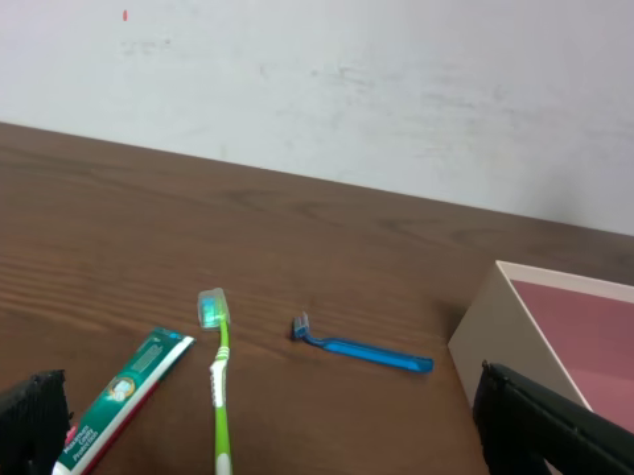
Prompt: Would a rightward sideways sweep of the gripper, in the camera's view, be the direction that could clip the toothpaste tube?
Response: No

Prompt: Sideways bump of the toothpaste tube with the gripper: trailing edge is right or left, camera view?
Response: Right

